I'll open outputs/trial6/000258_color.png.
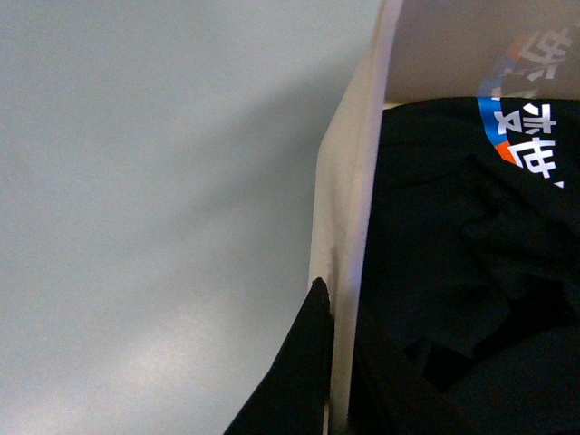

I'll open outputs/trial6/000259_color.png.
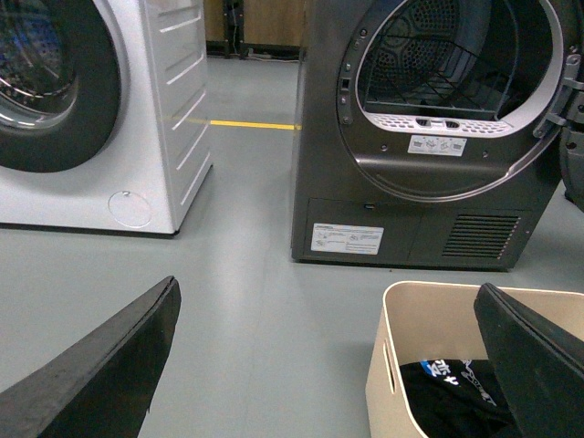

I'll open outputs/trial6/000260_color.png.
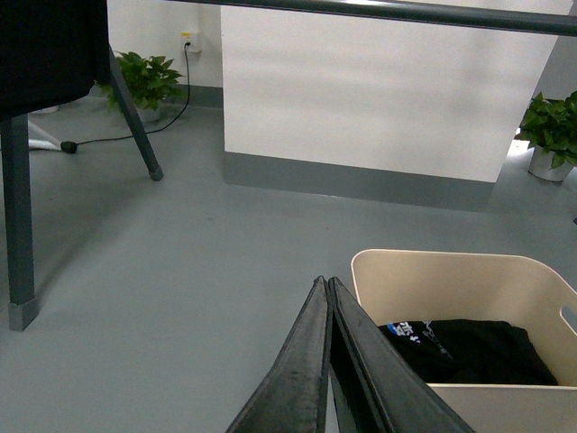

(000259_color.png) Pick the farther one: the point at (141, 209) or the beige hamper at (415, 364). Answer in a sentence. It would be the point at (141, 209).
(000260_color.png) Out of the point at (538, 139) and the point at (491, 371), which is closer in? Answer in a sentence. The point at (491, 371) is closest.
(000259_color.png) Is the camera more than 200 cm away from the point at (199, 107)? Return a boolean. false
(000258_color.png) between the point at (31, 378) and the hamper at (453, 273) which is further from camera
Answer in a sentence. I'd go with the point at (31, 378).
